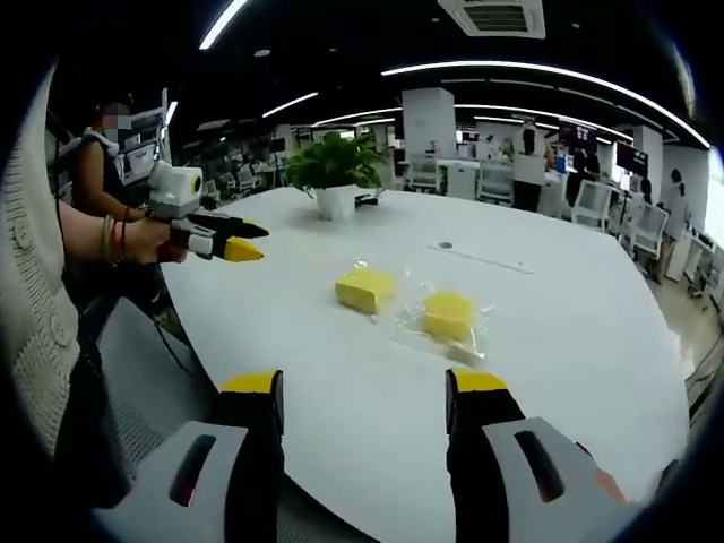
Q: How far does the spot at pixel (485,144) lie from the point of view of this shot (cm)? Just the number.
A: 463.1
Q: please estimate depth for the spot at pixel (417,450)
I need it in cm. Just the number.
A: 19.3
Q: From the camera's point of view, is the spot at pixel (488,164) more than 150 cm away?
A: yes
Q: The spot at pixel (278,290) or the spot at pixel (277,367), farther from camera?
A: spot at pixel (278,290)
Q: quick q: the spot at pixel (172,365) farther from cam than the spot at pixel (256,186)?
A: no
